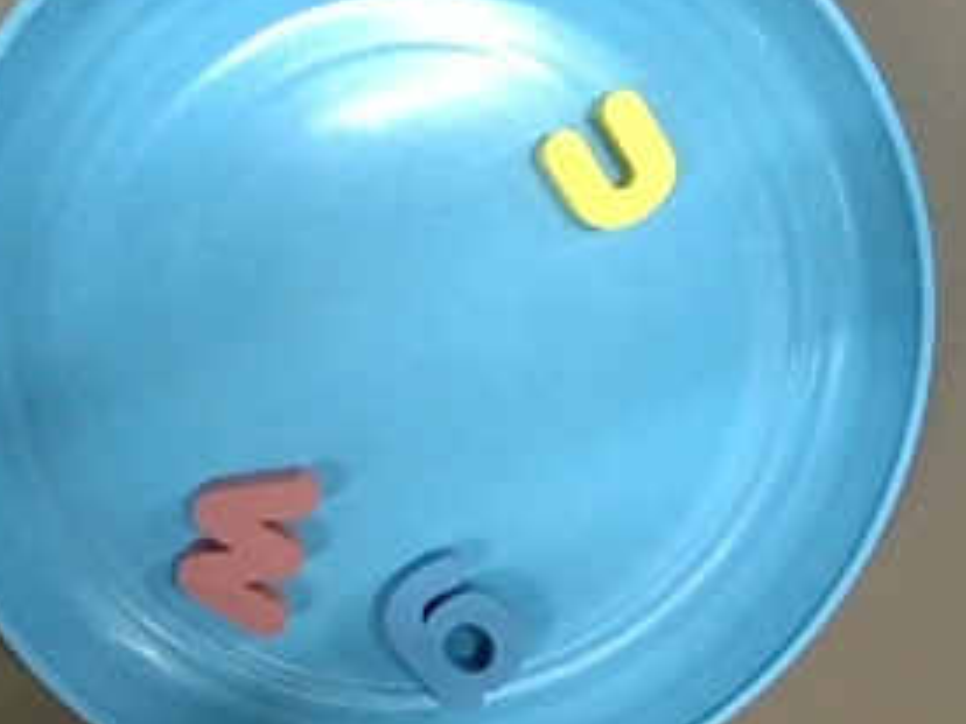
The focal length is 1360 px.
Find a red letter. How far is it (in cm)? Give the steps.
Position in the image: (253, 547)
Edges: (223, 620), (266, 469)
Size in the image = sqrt((266 - 223)^2 + (620 - 469)^2) = 157 px
Physical size ≈ 3.3 cm
Distance = focal length * physical size / size in the image = 1360 * 3.3 / 157 = 28.6 cm
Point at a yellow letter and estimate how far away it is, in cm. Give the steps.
Position in the image: (610, 169)
Edges: (562, 201), (662, 131)
Size in the image = sqrt((662 - 562)^2 + (201 - 131)^2) = 122 px
Physical size ≈ 2.4 cm
Distance = focal length * physical size / size in the image = 1360 * 2.4 / 122 = 26.8 cm
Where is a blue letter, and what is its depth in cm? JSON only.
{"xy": [449, 620], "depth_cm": 28.5}
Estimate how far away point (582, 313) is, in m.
0.282
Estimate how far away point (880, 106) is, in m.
0.259
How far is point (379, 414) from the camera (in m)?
0.280
